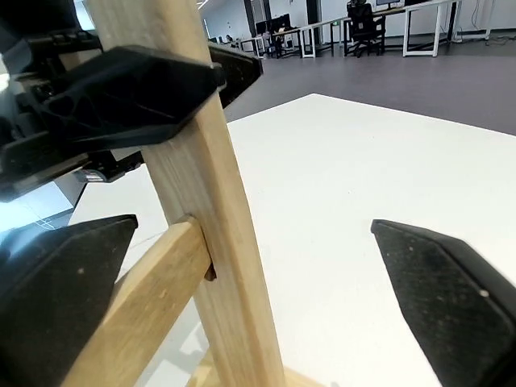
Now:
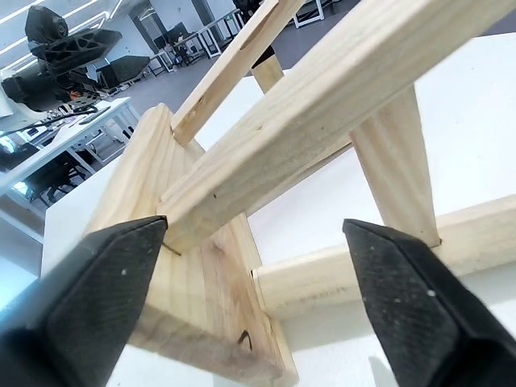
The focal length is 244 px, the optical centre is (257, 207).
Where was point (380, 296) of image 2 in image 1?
on the gripper
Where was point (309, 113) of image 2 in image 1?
moved
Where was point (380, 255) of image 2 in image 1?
on the gripper
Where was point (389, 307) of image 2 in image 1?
on the gripper
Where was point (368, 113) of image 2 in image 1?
moved
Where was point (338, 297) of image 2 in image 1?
out of view
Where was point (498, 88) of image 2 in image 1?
out of view
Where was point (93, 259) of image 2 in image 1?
on the gripper
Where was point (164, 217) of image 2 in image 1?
on the gripper
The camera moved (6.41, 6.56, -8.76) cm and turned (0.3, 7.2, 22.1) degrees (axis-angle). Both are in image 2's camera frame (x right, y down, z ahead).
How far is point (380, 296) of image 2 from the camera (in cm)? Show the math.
Same point in image 1: it moves with the camera, so can't triangulate
Depth ≈ 7.4 cm
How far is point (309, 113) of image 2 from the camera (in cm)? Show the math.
Same point in image 1: it moved, so can't triangulate
Depth ≈ 8.4 cm
